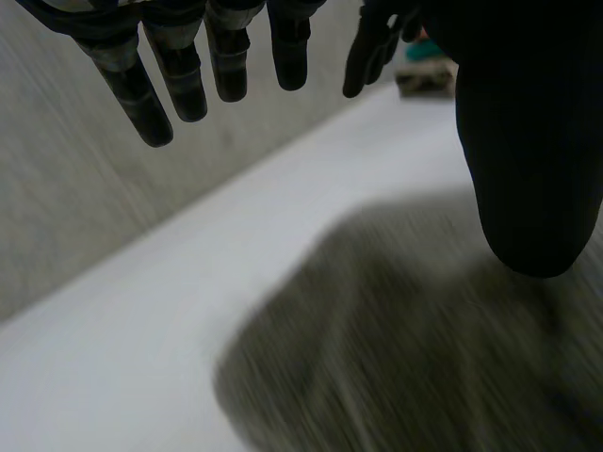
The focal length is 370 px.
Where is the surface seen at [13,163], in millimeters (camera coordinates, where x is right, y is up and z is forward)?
(-433, 99, 549)

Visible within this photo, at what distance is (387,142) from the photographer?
50.5 cm

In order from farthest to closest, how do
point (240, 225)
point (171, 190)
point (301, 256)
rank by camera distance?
point (171, 190) > point (240, 225) > point (301, 256)

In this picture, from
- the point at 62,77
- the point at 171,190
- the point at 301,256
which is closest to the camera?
the point at 301,256

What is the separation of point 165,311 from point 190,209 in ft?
1.119

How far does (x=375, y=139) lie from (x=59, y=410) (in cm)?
47.8

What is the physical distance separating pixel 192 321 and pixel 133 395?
2.91 inches

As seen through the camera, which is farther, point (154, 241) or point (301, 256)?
point (154, 241)

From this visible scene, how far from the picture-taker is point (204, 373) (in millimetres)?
257

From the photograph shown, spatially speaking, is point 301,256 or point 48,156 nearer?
point 301,256

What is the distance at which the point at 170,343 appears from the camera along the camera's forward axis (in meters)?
0.311

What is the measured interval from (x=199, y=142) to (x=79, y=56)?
0.731 ft

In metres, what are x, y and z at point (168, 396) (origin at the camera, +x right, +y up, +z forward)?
(-0.092, -0.116, 0.253)

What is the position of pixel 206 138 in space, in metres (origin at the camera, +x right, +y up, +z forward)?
(-0.180, 0.170, 0.694)

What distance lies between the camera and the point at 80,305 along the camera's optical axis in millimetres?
490

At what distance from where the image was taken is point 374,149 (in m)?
0.505

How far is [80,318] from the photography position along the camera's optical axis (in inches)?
17.53

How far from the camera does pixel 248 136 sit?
0.738 m

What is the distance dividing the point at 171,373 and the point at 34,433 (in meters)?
0.121

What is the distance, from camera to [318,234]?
36.0cm

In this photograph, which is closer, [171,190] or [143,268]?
[143,268]

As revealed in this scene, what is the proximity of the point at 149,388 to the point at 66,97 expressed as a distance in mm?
508

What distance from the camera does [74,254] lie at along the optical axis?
61.0cm
